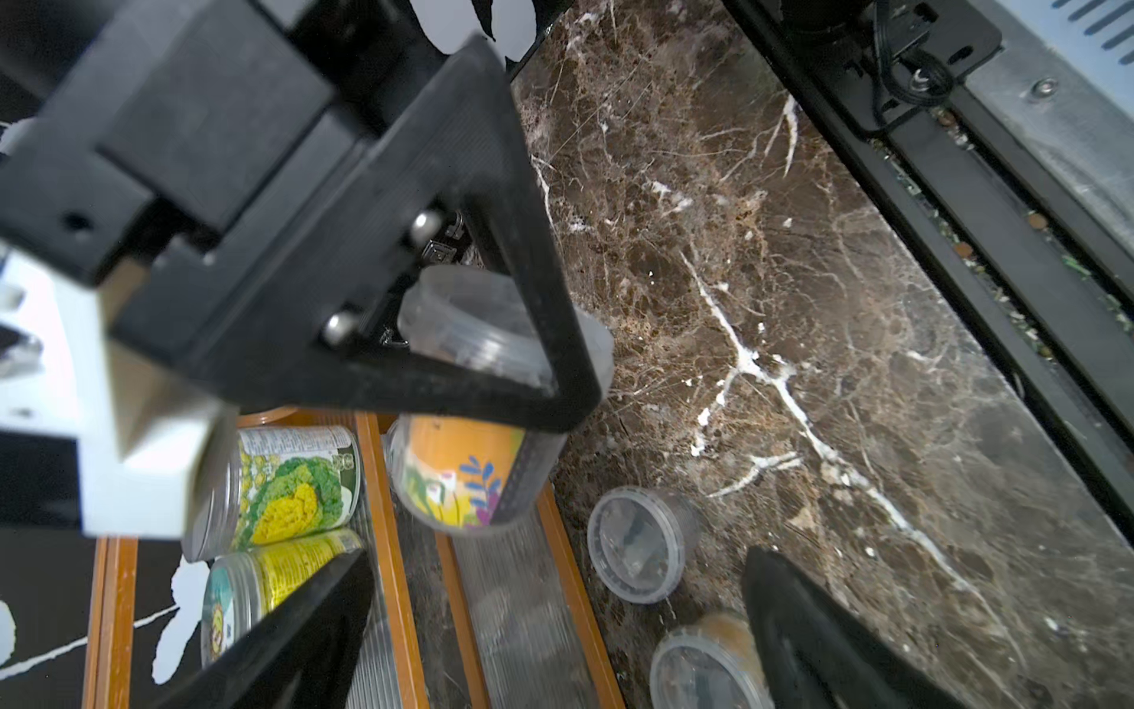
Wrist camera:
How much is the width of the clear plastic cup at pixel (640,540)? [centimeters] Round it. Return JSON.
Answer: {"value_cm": 7}
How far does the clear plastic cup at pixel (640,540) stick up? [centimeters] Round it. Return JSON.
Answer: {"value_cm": 7}
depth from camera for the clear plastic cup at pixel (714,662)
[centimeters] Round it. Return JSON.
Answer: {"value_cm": 23}
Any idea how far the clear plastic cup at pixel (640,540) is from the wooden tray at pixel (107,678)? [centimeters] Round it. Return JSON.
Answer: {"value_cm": 30}
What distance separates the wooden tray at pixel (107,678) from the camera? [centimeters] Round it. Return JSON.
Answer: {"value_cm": 20}
